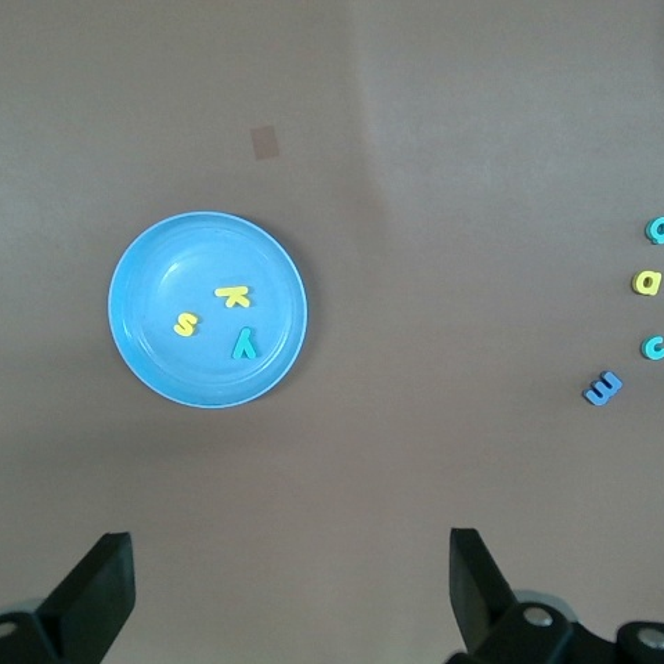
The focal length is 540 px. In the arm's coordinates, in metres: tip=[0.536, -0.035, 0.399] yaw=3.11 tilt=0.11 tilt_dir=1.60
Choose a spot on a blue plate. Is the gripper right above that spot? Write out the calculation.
Blue plate: at (208, 346)
Where the gripper would land: (315, 319)
Offset right in the picture ≈ -0.112 m
Offset up in the picture ≈ -0.026 m
Picture right, in the arm's axes = (cos(yaw), sin(yaw)) = (cos(3.11), sin(3.11)) = (-1.000, 0.032)
Picture up, in the arm's axes = (-sin(yaw), cos(yaw)) = (-0.032, -1.000)
Move = offset right × picture right + offset up × picture up = -0.112 × (-1.000, 0.032) + (-0.026) × (-0.032, -1.000) = (0.113, 0.022) m
Goal = tip + move = (0.536, -0.035) + (0.113, 0.022) = (0.649, -0.013) m
Length of the move = √(0.113² + 0.022²) = 0.115 m
Lined up (within 0.02 m)? 0.115 ≥ 0.02, so no
